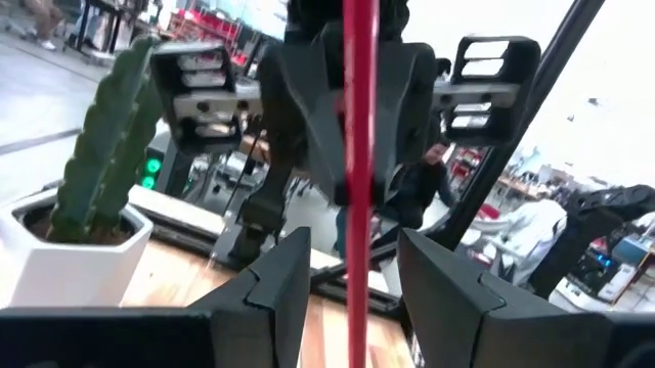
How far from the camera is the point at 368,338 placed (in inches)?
24.81

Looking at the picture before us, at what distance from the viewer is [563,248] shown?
71.6 cm

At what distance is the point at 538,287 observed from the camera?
0.758m

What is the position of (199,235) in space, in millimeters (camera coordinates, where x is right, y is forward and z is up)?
(-270, 684, -101)

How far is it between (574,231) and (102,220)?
2.742ft

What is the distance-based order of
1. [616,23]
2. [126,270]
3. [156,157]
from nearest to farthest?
[126,270]
[156,157]
[616,23]

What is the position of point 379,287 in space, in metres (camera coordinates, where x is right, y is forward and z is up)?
(0.120, 0.806, -0.246)

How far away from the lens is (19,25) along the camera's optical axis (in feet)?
15.143

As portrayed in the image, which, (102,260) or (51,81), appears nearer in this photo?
(102,260)

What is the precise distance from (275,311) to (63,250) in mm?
379

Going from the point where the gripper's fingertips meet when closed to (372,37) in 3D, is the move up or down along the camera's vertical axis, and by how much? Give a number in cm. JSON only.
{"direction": "up", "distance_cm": 5.8}

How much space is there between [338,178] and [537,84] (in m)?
0.629

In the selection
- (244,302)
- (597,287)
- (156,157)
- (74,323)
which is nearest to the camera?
(74,323)

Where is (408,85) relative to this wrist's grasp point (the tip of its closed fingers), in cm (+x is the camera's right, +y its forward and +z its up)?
(2.7, 4.7, 6.7)

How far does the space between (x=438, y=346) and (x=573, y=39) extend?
690 millimetres

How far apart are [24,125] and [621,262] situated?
6050 mm

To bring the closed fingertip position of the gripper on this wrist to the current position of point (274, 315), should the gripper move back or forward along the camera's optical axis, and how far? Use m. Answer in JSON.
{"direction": "back", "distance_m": 0.050}

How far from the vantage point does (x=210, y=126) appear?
7.51 inches

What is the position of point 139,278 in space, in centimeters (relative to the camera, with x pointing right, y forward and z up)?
(-30.6, 53.0, -14.8)

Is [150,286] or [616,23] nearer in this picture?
[150,286]

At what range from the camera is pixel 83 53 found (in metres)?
5.272

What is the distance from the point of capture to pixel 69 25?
4.990 metres

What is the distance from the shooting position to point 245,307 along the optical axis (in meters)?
0.059

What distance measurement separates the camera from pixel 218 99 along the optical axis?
174 millimetres

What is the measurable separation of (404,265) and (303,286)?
0.030m

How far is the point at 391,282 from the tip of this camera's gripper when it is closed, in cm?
79.3

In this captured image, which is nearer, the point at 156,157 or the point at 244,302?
the point at 244,302
